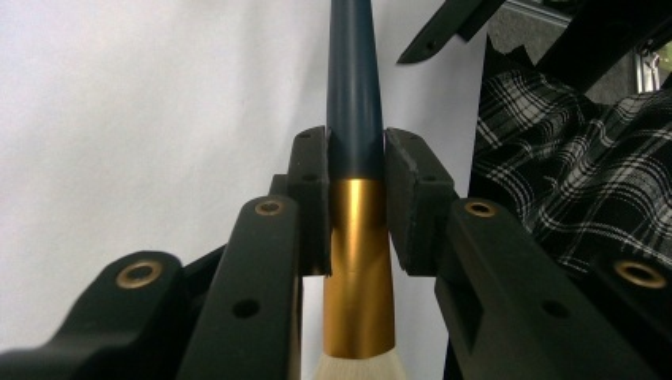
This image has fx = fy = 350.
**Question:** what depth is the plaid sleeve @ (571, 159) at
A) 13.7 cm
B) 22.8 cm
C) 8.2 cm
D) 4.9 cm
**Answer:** B) 22.8 cm

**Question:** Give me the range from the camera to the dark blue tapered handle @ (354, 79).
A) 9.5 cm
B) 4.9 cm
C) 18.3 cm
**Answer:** A) 9.5 cm

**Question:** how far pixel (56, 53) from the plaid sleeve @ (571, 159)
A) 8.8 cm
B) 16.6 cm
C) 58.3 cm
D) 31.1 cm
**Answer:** D) 31.1 cm

